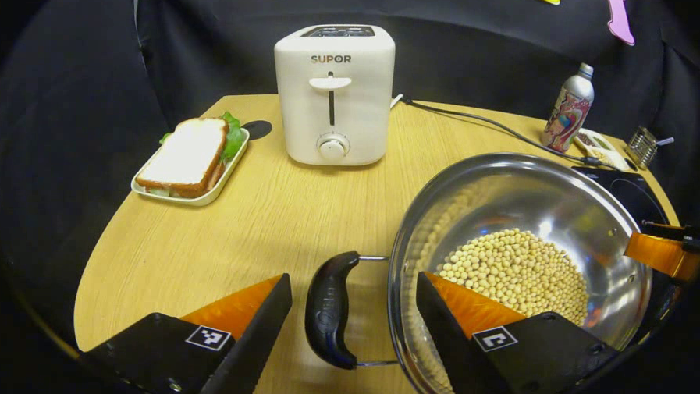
the plate at (x=204, y=199)/point (x=172, y=128) closer to camera: the plate at (x=204, y=199)
direct distance the white toaster at (x=334, y=97)–the plate at (x=204, y=199): 0.173 metres
the steel pot at (x=565, y=201) depth from viewpoint: 0.184 metres
